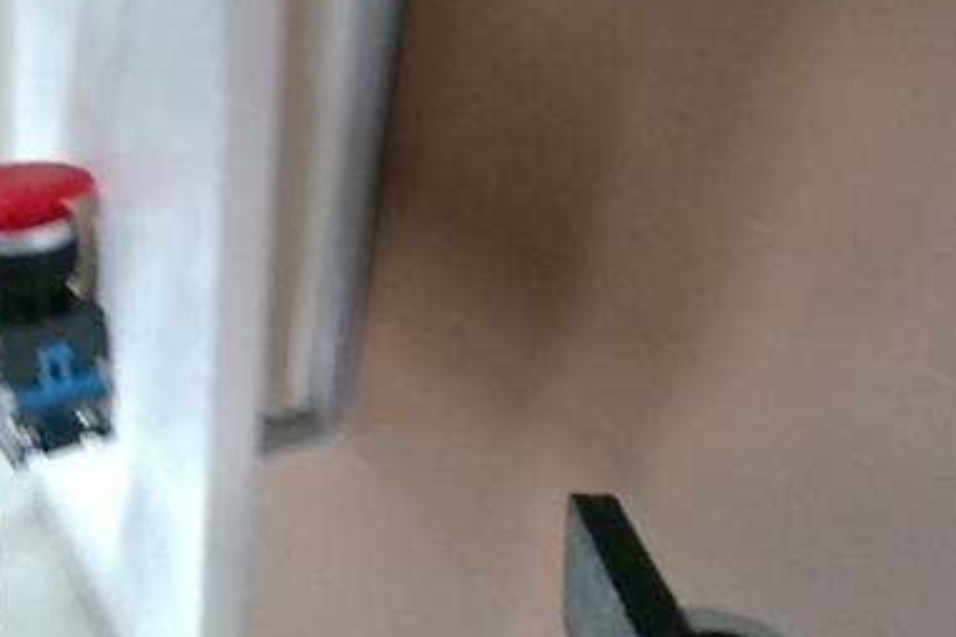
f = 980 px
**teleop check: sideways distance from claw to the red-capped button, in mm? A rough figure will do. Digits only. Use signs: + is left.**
80

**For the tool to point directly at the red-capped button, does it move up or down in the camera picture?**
up

